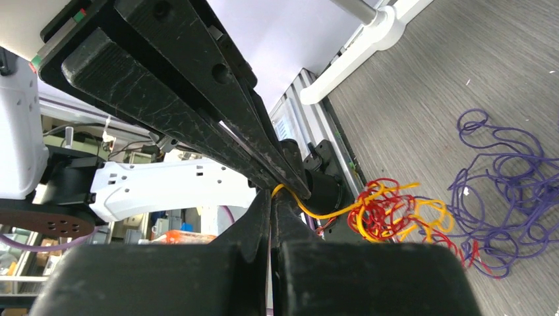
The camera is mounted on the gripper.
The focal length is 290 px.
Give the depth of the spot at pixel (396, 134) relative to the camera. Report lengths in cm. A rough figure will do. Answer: 38 centimetres, roughly.
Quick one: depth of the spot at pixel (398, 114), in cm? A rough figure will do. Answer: It's 38 centimetres away.
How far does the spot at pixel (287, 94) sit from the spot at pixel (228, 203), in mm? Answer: Roughly 369 millimetres.
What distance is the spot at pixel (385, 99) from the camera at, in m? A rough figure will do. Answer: Looks like 0.41 metres.
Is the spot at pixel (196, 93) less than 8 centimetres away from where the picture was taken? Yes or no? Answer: no
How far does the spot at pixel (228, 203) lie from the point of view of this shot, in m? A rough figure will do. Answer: 0.36 metres.
